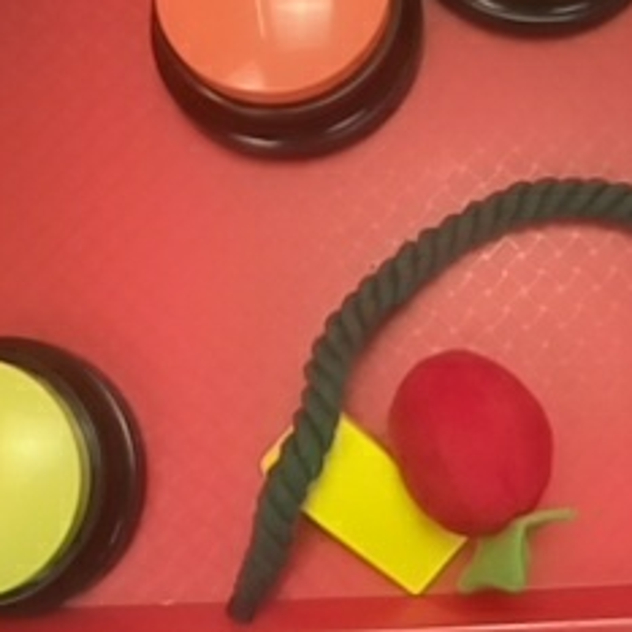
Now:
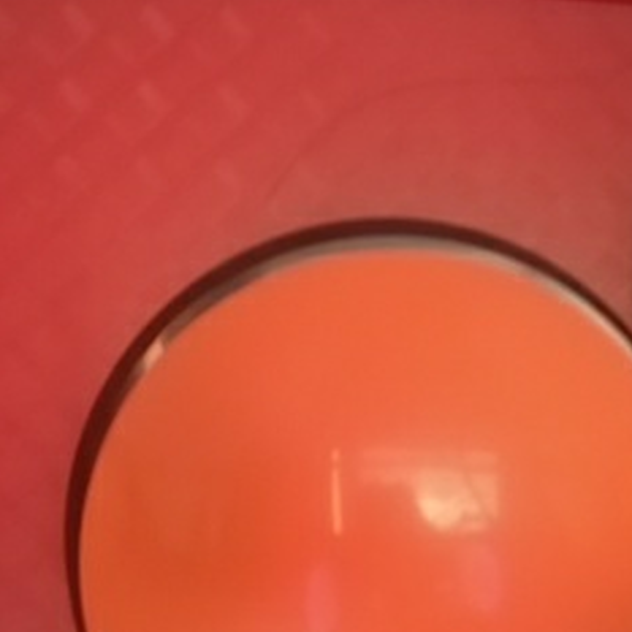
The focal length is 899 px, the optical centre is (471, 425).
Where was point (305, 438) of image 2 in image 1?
out of view
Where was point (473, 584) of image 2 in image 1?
out of view
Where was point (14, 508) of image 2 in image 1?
[143, 28]
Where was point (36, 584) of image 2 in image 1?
[151, 58]
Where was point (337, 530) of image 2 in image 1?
out of view
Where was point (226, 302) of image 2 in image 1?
out of view
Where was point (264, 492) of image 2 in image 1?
out of view
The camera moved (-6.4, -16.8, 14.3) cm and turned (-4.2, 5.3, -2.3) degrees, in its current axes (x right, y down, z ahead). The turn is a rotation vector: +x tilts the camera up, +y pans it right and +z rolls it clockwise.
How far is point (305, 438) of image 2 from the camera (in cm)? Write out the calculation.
Match in image 1: out of view, so can't triangulate
Estimated depth ≈ 9.7 cm
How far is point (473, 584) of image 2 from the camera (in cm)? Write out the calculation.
Match in image 1: out of view, so can't triangulate
Estimated depth ≈ 9.9 cm
